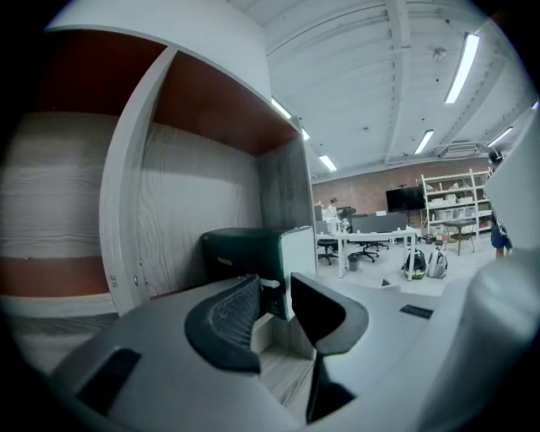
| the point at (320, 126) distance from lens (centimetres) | 220.7 |
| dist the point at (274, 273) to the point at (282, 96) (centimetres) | 226.4 |
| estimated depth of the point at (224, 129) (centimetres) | 19.6 |
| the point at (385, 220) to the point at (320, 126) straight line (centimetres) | 210.9 |
